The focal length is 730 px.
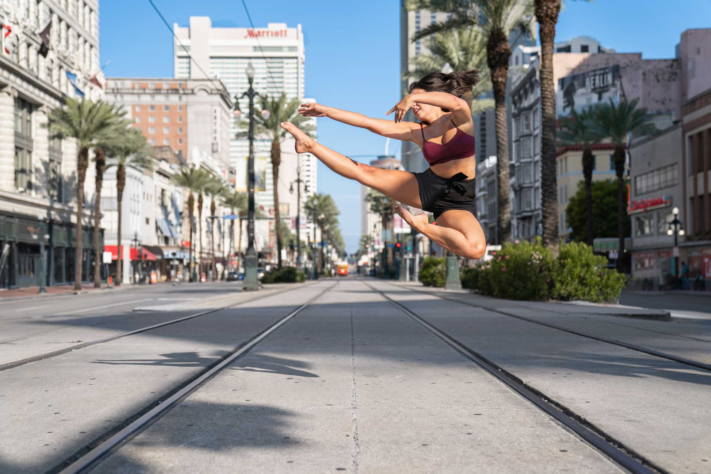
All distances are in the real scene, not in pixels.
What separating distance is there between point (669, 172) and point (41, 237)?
44134mm

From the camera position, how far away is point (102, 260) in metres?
68.1

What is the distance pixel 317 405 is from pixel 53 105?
58525 millimetres

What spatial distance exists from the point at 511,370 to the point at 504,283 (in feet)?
63.0

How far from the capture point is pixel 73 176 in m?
62.8

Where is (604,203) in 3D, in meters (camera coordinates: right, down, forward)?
(23.63, -3.20, 69.62)

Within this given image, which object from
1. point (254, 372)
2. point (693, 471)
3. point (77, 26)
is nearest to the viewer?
point (693, 471)

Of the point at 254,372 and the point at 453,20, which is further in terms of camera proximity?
the point at 453,20

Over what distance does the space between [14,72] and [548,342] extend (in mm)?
49935

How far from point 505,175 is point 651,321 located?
16.0 metres

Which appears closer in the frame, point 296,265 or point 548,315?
point 548,315

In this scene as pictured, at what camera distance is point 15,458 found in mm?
4684

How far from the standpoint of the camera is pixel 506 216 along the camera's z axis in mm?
32594

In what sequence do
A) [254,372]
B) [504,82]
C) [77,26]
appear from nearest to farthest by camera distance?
[254,372] < [504,82] < [77,26]

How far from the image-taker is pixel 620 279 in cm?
2341

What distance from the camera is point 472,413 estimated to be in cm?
609

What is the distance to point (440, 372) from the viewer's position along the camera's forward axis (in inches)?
331

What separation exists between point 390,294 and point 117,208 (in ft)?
136

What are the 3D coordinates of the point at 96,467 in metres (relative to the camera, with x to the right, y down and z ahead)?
(-1.57, 1.40, 4.45)

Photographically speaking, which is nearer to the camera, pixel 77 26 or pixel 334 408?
pixel 334 408

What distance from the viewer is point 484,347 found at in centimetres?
1080

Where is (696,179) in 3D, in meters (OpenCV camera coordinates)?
(23.29, -3.91, 50.03)

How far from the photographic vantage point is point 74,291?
151 ft
